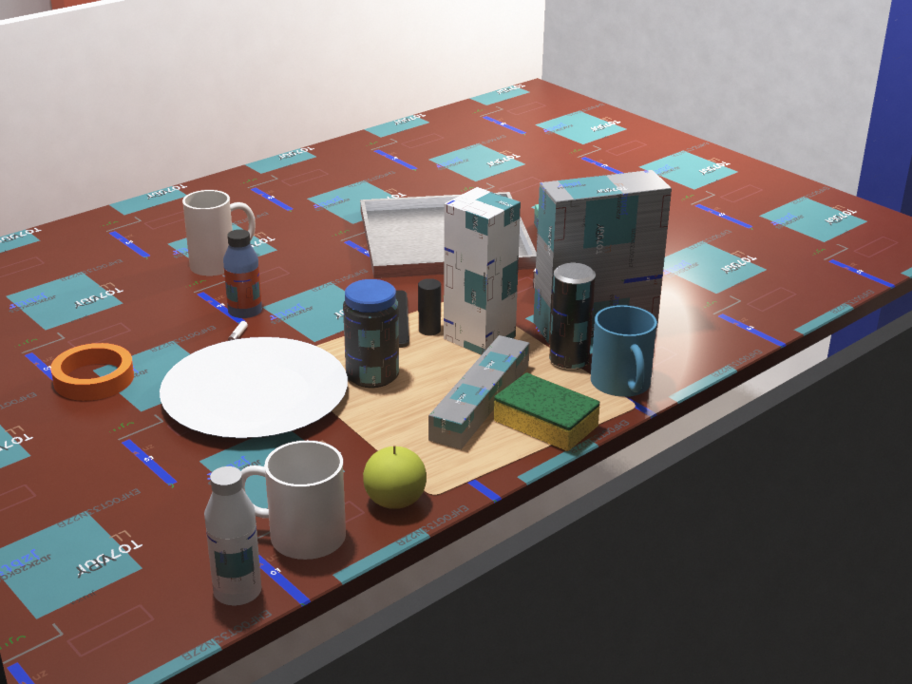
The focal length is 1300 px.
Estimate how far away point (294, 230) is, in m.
2.048
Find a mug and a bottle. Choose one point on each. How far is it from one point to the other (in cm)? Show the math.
Mug: at (623, 353), depth ≈ 160.7 cm
Bottle: at (232, 540), depth ≈ 126.2 cm
Difference across the image ≈ 46.1 cm
Depth difference = 160.7 - 126.2 = 34.5 cm
Total distance = √(difference across the image² + depth difference²) = √(46.1² + 34.5²) = 57.6 cm
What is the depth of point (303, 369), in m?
1.676
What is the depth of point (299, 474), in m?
1.405
